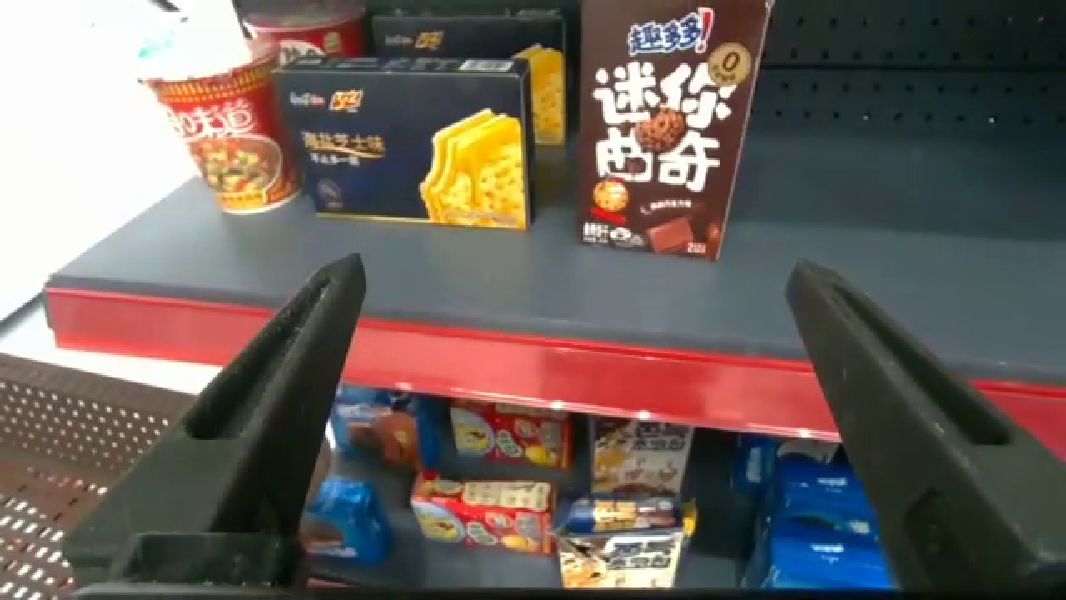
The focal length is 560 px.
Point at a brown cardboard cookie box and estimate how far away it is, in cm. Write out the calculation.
Location: (668, 115)
Edge pixels: (582, 124), (745, 130)
Apparent size = sqrt((745 - 582)^2 + (130 - 124)^2) = 163 px
Real size ≈ 8.5 cm
Depth = focal length * real size / apparent size = 560 * 8.5 / 163 = 29.2 cm
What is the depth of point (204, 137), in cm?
35.2
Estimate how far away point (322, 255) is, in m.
0.348
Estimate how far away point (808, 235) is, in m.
0.361
